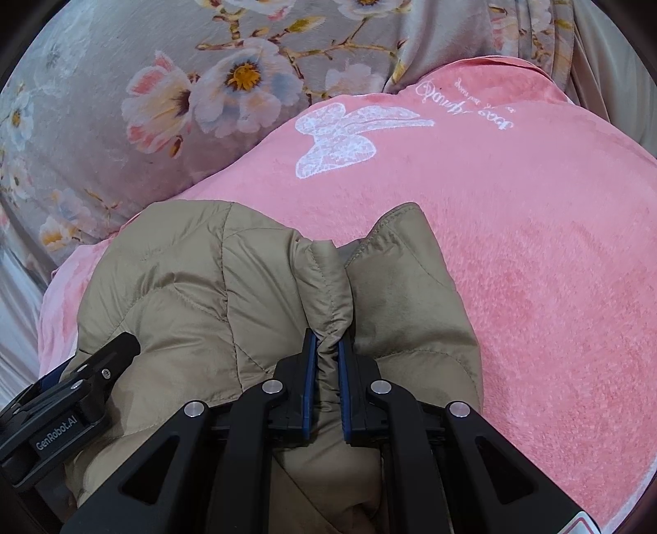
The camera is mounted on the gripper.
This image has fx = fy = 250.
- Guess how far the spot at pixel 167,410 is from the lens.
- ~8 cm.
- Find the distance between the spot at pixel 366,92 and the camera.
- ~44 cm.
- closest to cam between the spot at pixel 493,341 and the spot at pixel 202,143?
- The spot at pixel 493,341.
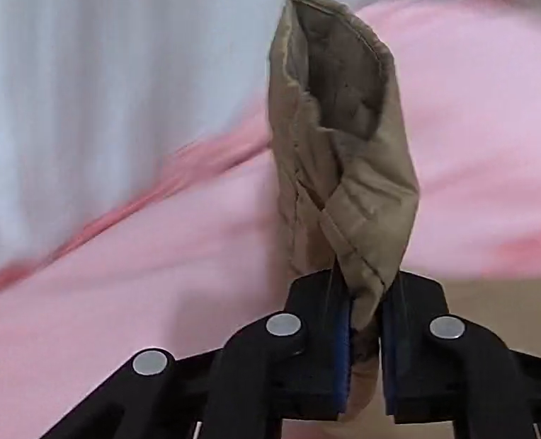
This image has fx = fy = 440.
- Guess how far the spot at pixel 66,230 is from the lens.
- ~30 cm.
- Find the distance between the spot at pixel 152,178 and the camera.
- ~34 cm.
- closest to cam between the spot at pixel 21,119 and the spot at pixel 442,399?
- The spot at pixel 442,399.
